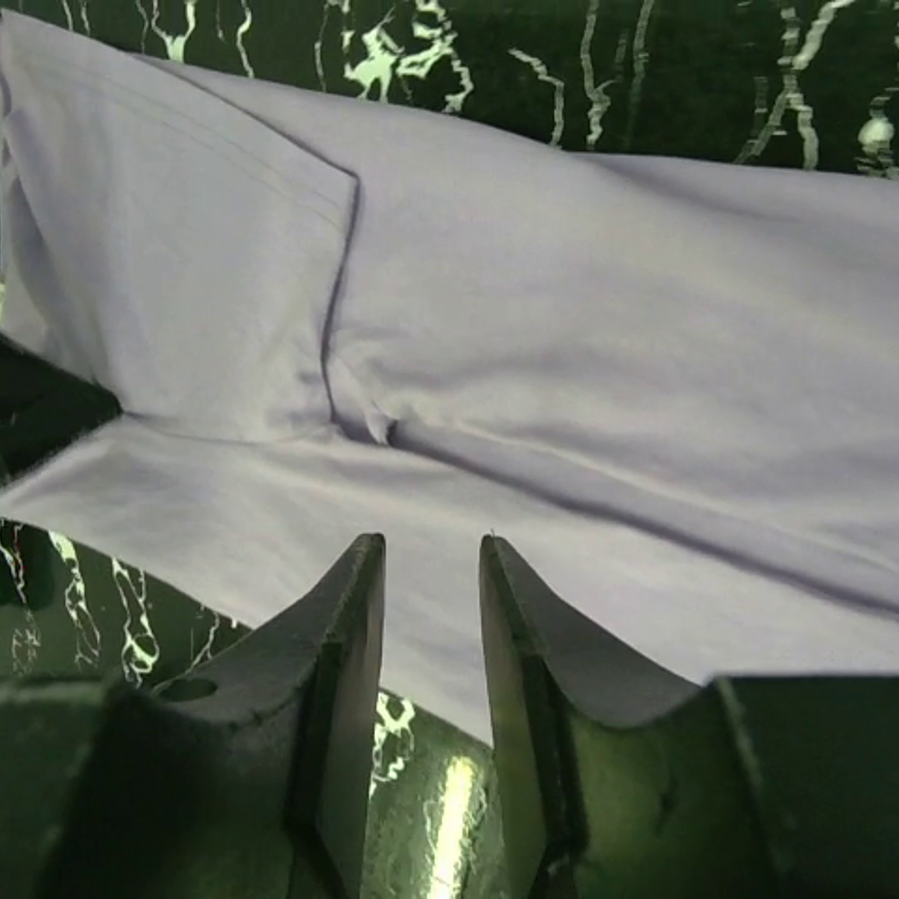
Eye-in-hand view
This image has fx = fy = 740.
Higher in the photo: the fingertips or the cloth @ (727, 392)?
The cloth @ (727, 392)
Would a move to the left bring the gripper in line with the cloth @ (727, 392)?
No
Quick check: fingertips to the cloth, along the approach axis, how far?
0.082 meters
